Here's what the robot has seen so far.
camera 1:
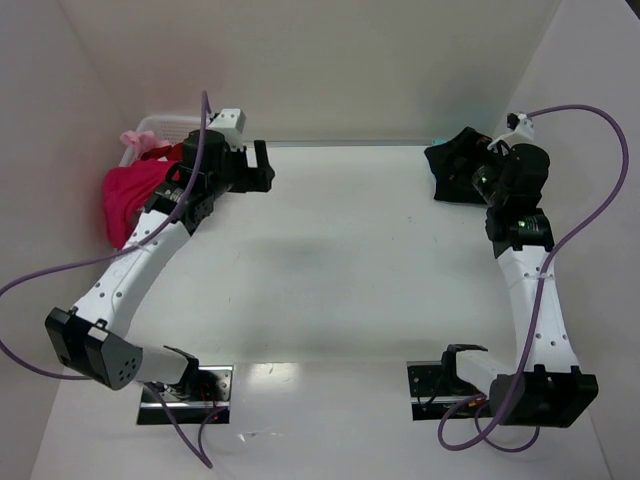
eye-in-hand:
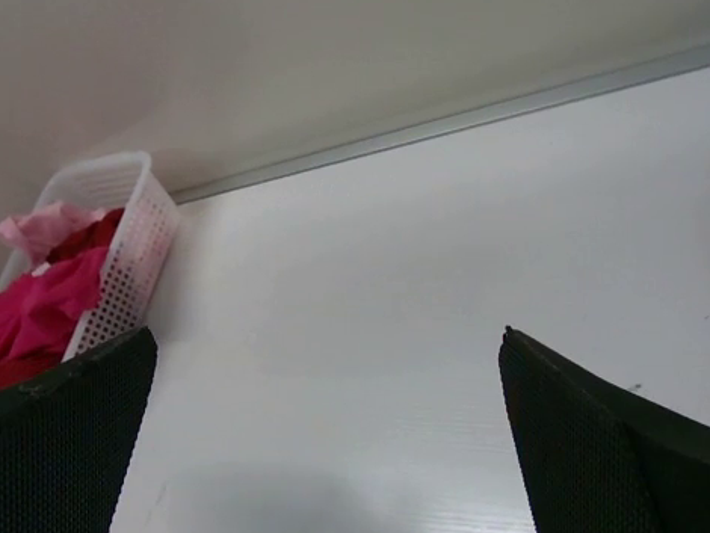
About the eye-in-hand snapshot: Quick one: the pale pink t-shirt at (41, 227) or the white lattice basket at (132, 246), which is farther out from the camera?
pale pink t-shirt

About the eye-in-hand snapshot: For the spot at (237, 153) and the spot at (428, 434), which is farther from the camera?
spot at (237, 153)

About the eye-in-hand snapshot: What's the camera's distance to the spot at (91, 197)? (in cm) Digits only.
91

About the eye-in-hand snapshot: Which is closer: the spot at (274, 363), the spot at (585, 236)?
spot at (585, 236)

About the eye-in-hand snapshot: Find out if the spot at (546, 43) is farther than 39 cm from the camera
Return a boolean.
true

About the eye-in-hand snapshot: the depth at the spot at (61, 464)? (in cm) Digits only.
10

